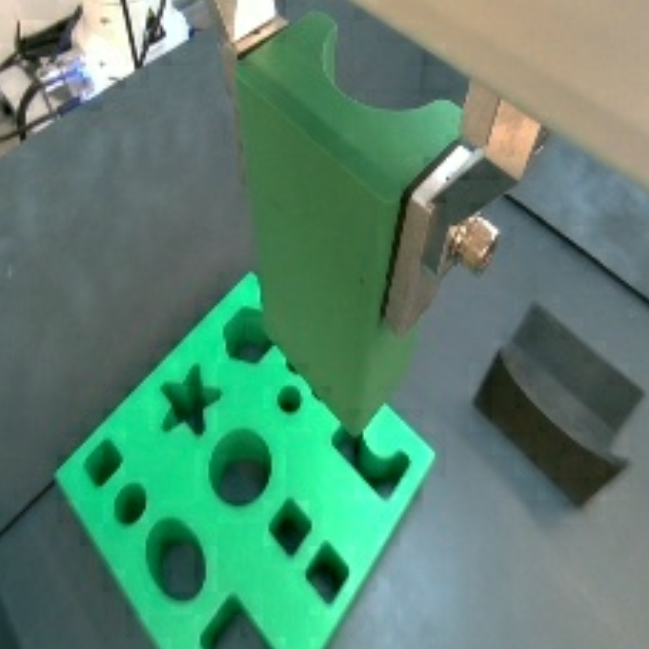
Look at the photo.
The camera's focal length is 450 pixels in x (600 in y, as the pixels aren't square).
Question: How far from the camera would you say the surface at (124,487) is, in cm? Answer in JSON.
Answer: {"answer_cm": 35.9}

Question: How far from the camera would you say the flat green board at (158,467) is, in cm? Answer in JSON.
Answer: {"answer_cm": 36.8}

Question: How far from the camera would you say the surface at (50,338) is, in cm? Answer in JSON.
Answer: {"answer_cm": 39.1}

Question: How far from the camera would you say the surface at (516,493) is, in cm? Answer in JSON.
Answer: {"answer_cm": 43.1}

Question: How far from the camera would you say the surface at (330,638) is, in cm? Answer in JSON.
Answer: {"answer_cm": 33.7}

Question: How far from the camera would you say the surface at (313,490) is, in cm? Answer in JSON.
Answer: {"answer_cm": 36.9}

